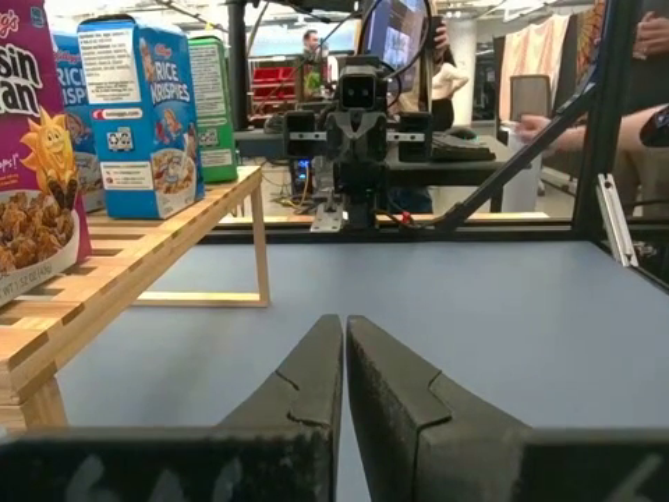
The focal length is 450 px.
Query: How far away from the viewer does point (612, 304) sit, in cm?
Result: 53.2cm
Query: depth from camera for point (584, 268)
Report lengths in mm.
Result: 631mm
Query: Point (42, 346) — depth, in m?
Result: 0.150m
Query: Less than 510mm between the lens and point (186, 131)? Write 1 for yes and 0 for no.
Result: 1
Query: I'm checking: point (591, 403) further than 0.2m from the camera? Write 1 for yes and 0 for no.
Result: 1
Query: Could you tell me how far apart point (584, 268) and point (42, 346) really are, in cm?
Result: 65.0cm
